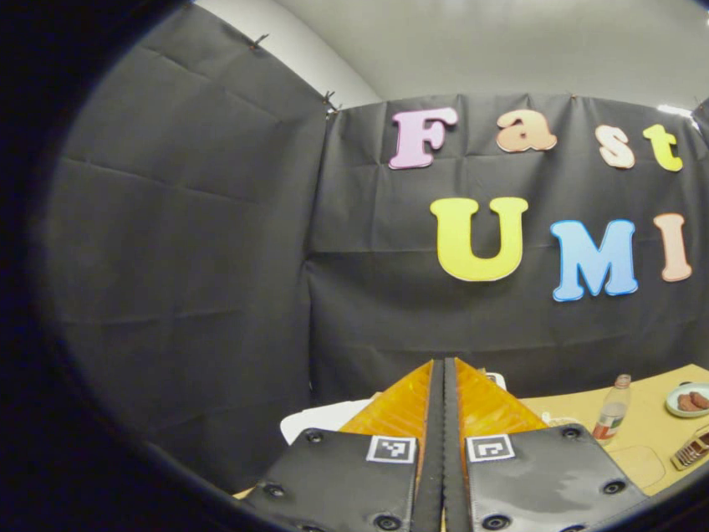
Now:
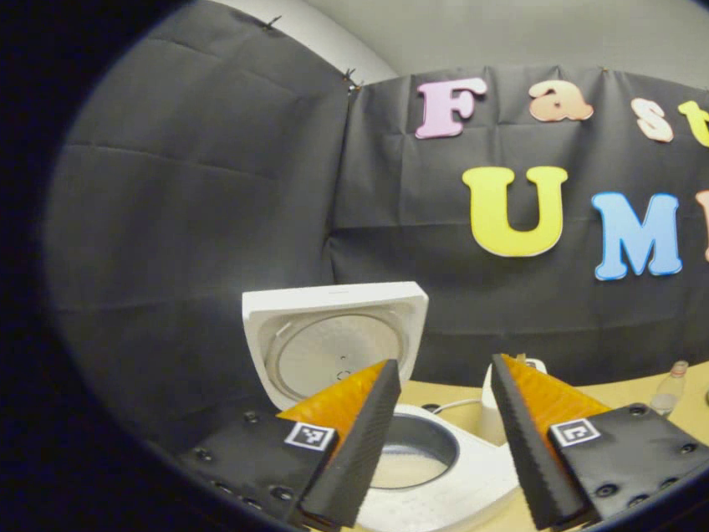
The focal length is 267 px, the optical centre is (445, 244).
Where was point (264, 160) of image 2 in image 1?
[248, 186]
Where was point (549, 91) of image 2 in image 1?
[517, 121]
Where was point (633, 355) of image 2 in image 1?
[593, 369]
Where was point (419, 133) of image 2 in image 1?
[392, 163]
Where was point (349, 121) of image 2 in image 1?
[327, 147]
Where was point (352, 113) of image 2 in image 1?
[329, 138]
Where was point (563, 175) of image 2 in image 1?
[524, 205]
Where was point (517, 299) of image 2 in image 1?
[480, 319]
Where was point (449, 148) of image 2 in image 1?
[419, 179]
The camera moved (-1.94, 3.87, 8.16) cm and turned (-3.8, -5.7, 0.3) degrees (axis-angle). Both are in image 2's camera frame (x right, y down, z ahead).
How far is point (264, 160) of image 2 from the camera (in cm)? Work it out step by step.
In image 1: (248, 186)
Lens distortion: too large to triangulate
Depth ~ 70.3 cm
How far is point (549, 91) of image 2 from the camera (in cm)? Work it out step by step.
In image 1: (517, 121)
Lens distortion: too large to triangulate
Depth ~ 85.2 cm
